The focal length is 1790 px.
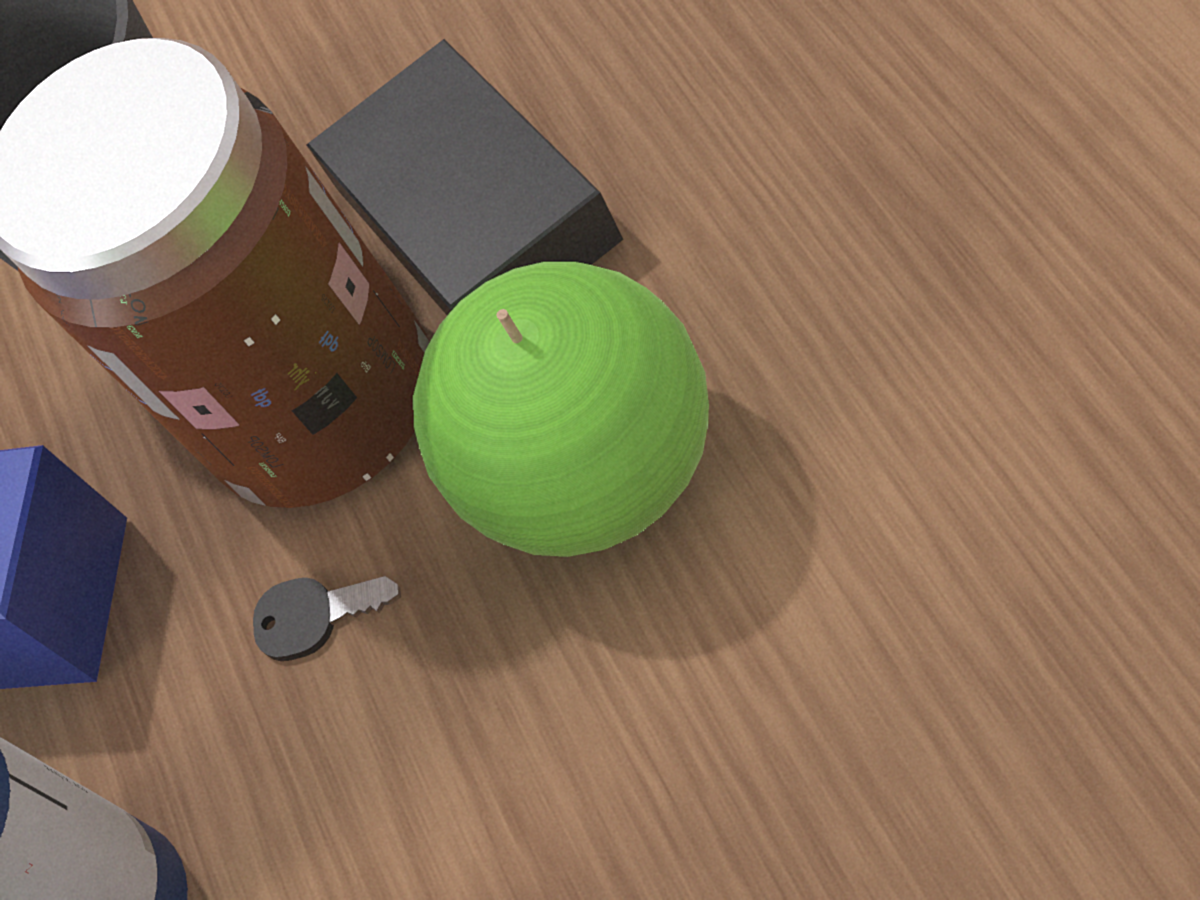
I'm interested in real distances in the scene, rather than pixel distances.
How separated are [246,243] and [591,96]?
15.3 centimetres

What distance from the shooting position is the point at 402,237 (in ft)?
1.556

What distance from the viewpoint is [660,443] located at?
1.305ft

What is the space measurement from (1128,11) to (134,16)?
10.05 inches

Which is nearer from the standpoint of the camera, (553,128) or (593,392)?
(593,392)

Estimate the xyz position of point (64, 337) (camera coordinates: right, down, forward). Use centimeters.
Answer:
(-15.7, -3.3, 52.5)

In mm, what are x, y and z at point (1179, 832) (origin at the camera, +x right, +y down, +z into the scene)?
(119, 79, 368)

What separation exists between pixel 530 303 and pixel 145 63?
0.101 metres

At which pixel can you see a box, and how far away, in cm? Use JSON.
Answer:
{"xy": [460, 180], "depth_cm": 47.8}

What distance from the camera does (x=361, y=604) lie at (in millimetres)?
448

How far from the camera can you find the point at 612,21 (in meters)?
0.521

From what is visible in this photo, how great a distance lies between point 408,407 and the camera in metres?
0.459

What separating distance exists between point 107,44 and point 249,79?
0.077m

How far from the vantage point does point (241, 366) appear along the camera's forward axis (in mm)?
409

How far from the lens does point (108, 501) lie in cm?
47.6

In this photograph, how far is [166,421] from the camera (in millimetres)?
435

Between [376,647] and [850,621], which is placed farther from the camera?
[376,647]

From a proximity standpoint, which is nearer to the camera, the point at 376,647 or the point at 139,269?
the point at 139,269
